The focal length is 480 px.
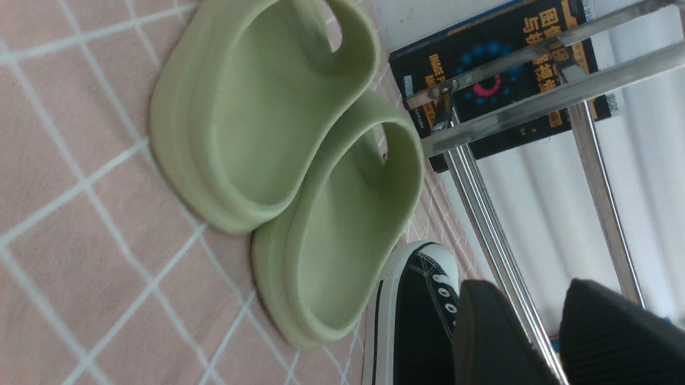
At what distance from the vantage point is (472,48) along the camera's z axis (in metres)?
0.722

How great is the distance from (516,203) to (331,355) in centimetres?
69.1

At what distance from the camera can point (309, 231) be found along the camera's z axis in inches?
12.18

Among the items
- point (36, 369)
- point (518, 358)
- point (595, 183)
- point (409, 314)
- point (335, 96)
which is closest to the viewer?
point (518, 358)

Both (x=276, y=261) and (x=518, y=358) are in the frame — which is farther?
(x=276, y=261)

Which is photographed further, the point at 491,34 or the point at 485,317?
the point at 491,34

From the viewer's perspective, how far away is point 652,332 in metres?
0.095

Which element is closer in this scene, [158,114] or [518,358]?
[518,358]

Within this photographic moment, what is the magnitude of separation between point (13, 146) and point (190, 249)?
0.089 metres

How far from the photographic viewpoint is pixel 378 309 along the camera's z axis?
39.1cm

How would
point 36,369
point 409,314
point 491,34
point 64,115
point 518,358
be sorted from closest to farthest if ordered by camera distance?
point 518,358, point 36,369, point 64,115, point 409,314, point 491,34

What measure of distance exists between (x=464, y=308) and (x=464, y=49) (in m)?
0.681

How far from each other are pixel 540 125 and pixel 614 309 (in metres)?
0.749

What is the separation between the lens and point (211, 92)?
9.01 inches

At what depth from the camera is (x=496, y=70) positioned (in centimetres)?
72.2

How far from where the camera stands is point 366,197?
15.62 inches

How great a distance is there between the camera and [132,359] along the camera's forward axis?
0.191 metres

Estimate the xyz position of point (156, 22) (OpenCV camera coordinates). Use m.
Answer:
(-0.101, -0.094, 0.259)

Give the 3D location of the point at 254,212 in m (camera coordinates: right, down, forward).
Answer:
(-0.045, 0.007, 0.241)

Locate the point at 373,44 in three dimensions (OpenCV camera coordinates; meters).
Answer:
(0.019, -0.102, 0.320)

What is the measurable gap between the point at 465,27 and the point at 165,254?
619 millimetres

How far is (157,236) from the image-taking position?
0.219 m

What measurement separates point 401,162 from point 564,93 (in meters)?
0.334
